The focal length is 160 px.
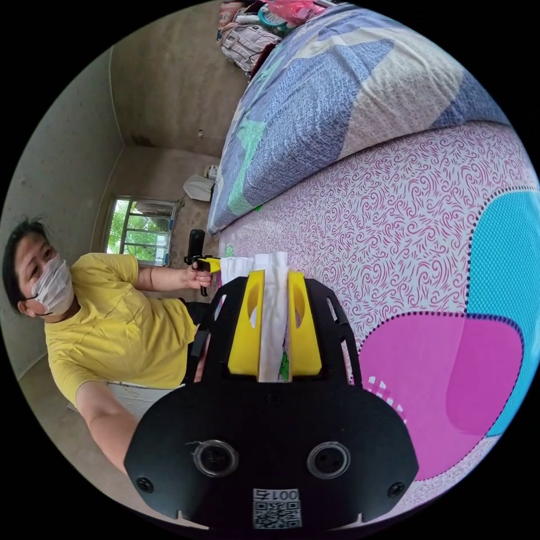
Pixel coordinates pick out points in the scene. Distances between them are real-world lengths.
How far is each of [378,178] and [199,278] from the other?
0.565 meters

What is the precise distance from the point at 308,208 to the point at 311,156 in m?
0.068

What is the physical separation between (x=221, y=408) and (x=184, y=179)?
11.445ft

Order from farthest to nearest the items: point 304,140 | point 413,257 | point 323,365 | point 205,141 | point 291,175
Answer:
point 205,141 > point 291,175 > point 304,140 > point 413,257 > point 323,365

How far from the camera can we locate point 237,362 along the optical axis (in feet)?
0.200

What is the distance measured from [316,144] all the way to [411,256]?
12.7 cm

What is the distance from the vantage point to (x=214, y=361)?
0.060m

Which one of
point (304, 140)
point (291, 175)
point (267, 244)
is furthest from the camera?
point (267, 244)

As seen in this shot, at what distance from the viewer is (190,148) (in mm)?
2431

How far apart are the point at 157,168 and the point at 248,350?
3681mm

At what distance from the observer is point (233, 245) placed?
0.462 meters

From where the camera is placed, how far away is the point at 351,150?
11.6cm

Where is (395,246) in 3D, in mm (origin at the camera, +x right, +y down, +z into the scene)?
(97, -19, 100)

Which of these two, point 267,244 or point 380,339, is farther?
point 267,244

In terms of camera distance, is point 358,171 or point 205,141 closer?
point 358,171

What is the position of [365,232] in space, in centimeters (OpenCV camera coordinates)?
(8.4, -3.4, 12.4)

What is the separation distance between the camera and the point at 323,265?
167 millimetres

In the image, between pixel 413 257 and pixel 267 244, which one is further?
pixel 267 244

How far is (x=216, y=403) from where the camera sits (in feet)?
0.132

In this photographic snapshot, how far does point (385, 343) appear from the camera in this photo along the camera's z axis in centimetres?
9.7

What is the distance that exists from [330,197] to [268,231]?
0.138 metres

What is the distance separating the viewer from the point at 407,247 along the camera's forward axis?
91 millimetres

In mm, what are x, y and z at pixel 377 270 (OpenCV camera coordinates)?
(88, -1, 113)
